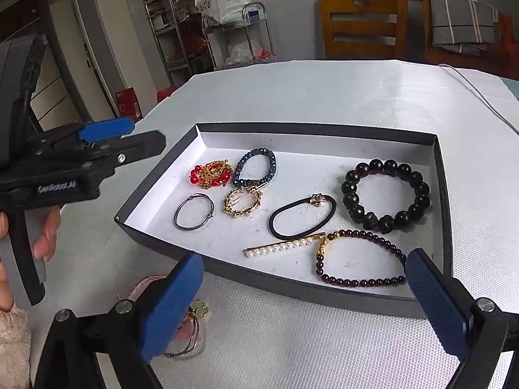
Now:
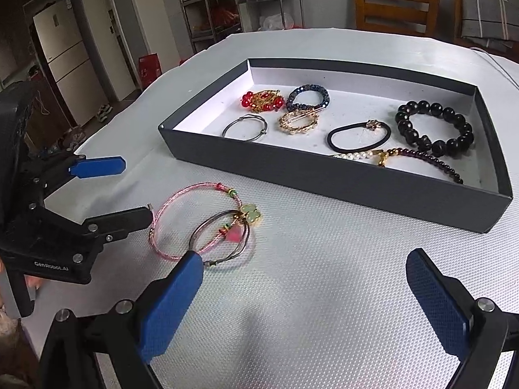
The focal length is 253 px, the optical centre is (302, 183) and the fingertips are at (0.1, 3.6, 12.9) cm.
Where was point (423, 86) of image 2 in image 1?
[376, 141]
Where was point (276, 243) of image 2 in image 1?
[224, 336]
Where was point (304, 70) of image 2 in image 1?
[252, 133]
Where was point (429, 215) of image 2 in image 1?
[366, 309]
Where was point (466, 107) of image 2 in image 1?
[426, 157]
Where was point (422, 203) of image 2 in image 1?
[358, 301]
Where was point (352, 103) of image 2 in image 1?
[301, 169]
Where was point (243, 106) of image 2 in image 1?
[192, 183]
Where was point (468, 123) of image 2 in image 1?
[424, 182]
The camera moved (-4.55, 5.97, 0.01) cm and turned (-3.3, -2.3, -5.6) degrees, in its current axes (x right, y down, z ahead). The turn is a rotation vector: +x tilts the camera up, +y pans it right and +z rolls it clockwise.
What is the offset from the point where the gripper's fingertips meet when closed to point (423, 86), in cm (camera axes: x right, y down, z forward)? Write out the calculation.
In image 1: (376, 141)
Lens distortion: too large to triangulate
Depth by eye ≈ 24.6 cm
Right of the camera ≈ 13.6 cm
Down from the camera ≈ -10.9 cm
From the fingertips = (right, down, depth) - fingertips = (13.6, -10.9, 24.6) - (0.1, 3.6, 12.9) = (13.5, -14.5, 11.7) cm
Is that point where the fingertips would close? no
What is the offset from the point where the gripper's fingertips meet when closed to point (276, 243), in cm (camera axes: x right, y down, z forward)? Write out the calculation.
In image 1: (224, 336)
Lens distortion: too large to triangulate
Depth by eye ≈ 16.5 cm
Right of the camera = (x - centre x) × depth / focal length = (276 - 302) × 16.5 / 253 = -1.7 cm
Down from the camera = (y - centre y) × depth / focal length = (243 - 183) × 16.5 / 253 = 3.9 cm
From the fingertips = (right, down, depth) - fingertips = (-1.7, 3.9, 16.5) - (0.1, 3.6, 12.9) = (-1.8, 0.3, 3.6) cm
Is that point where the fingertips would close? no
